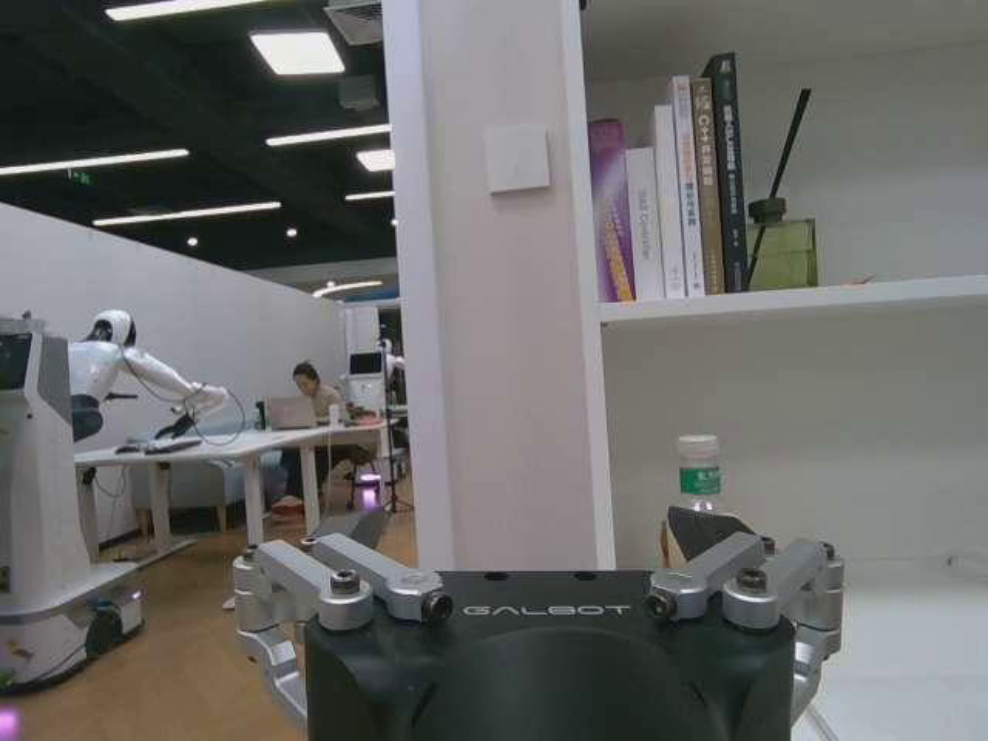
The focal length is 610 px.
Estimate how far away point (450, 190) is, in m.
0.862
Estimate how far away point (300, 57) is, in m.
4.503
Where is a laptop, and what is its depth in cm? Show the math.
Pixel: (289, 412)
Edges: (267, 414), (312, 411)
Span in the image = sqrt((312 - 267)^2 + (414 - 411)^2) = 45 px
Physical span ≈ 32.4 cm
Distance = focal length * physical span / span in the image = 610 * 32.4 / 45 = 439.2 cm
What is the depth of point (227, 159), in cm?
606.1
